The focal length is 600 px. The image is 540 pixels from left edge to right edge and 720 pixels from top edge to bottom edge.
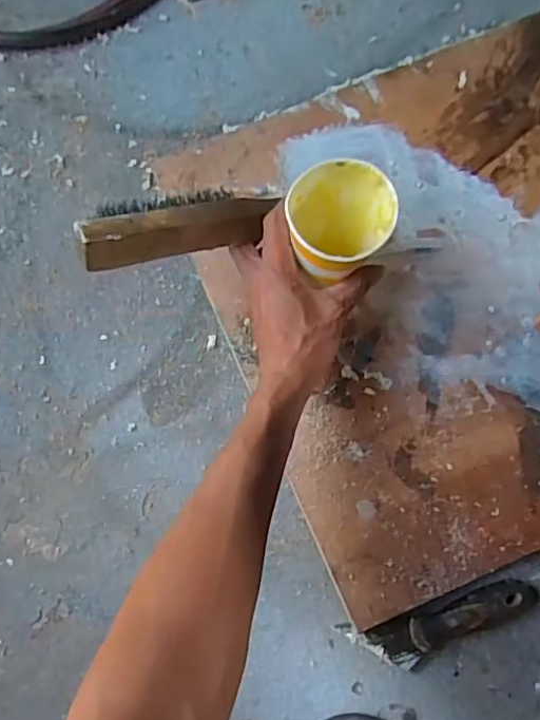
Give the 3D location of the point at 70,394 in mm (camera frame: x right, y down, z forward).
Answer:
(-189, 34, 568)

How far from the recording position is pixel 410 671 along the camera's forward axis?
503mm

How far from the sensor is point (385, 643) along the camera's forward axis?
50.8 centimetres

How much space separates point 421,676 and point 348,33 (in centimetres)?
64.2

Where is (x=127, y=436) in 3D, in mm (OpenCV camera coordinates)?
(-134, 73, 557)

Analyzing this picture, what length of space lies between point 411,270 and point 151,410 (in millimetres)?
277

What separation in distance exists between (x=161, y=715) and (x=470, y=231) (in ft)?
1.637

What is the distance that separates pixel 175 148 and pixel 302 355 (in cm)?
30.3

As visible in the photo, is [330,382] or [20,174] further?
[20,174]

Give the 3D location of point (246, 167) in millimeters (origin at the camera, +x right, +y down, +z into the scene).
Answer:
(-23, -183, 601)

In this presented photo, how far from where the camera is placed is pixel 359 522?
0.516m

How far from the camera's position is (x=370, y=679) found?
0.505 m

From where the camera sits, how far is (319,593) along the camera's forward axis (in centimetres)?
52.2

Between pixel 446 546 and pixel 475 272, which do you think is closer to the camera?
pixel 446 546

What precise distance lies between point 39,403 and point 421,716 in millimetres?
447

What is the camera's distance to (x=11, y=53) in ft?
2.145

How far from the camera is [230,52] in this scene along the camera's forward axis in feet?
2.170

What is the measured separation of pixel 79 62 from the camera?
2.143 feet

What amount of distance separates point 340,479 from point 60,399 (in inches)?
10.72

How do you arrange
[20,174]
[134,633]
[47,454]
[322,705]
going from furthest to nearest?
[20,174] > [47,454] > [322,705] > [134,633]

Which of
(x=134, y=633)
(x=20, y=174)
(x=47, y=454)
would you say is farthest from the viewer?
(x=20, y=174)

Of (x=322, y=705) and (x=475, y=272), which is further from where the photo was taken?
(x=475, y=272)

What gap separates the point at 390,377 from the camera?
549 millimetres
